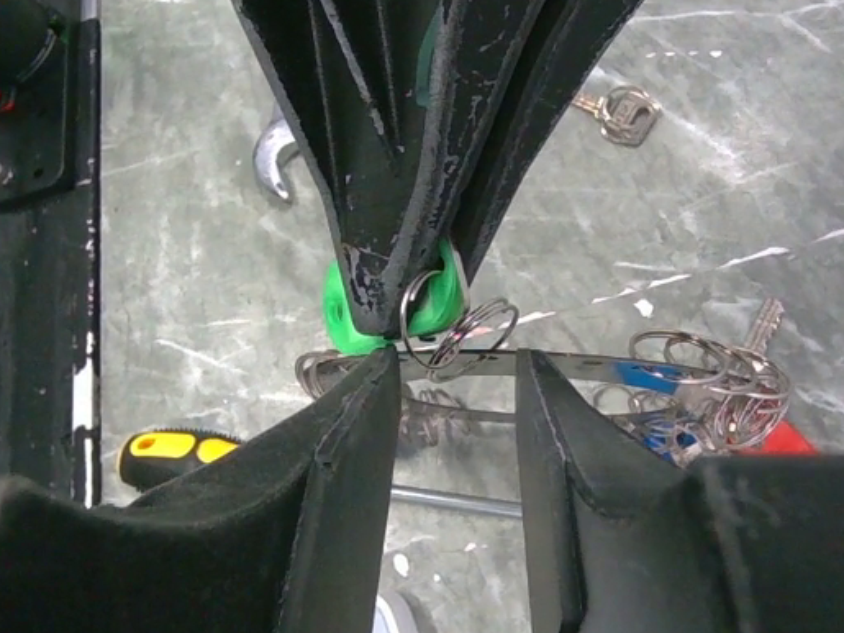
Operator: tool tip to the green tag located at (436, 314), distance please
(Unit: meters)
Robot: It measures 0.021 m.
